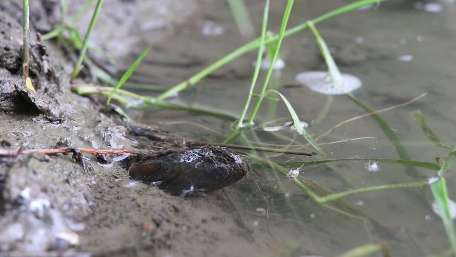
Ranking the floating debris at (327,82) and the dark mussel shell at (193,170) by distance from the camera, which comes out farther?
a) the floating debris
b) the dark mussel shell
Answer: a)
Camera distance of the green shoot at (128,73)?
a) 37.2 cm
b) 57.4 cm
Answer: a)
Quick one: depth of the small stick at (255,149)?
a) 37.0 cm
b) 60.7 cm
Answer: a)
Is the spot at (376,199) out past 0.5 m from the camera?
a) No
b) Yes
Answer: a)
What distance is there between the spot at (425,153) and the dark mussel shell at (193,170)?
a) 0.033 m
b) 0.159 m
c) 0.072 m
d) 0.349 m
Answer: b)
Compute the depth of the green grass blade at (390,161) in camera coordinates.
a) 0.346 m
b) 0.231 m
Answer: a)
